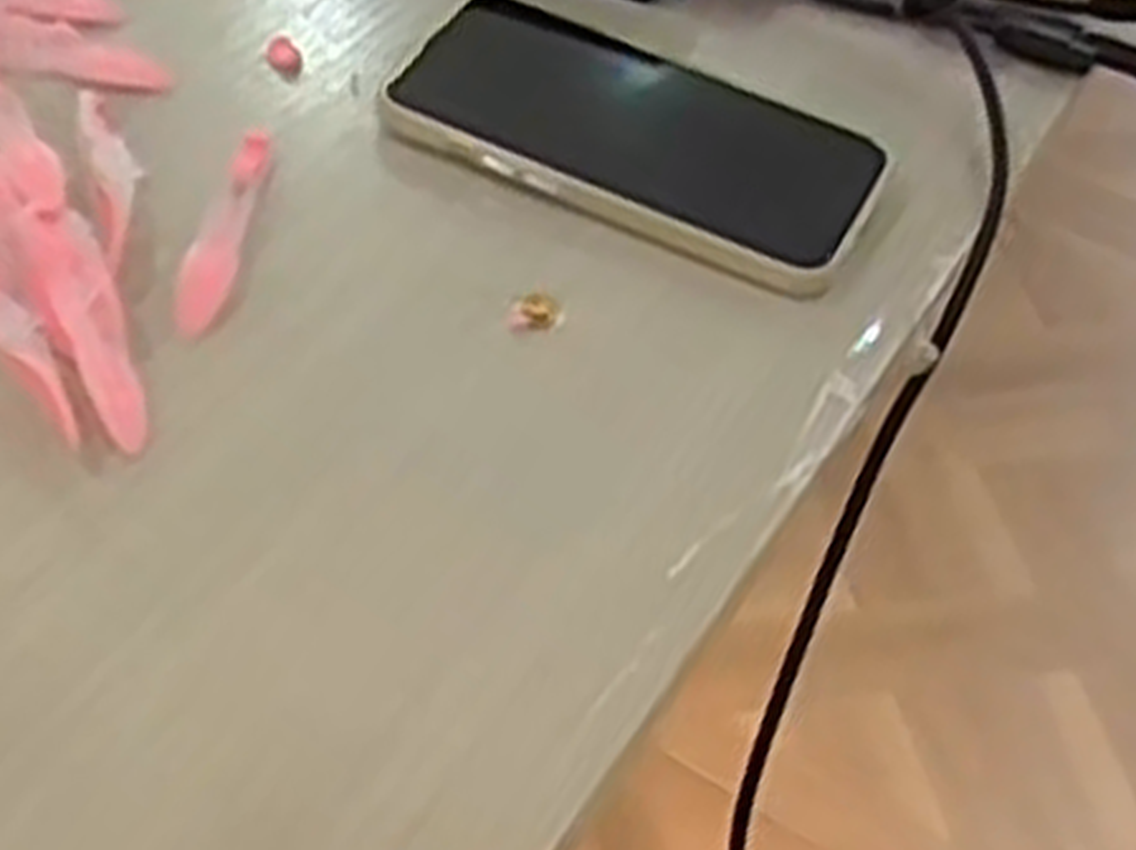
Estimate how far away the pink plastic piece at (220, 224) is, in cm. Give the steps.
Endpoints: (257, 131), (187, 338)
Real span ≈ 6.0 cm
Span in the image = √((257 - 187)² + (338 - 131)²) = 219 px
Focal length ≈ 1780 px
Depth = focal length · real span / span in the image = 1780 · 6.0 / 219 = 48.8 cm
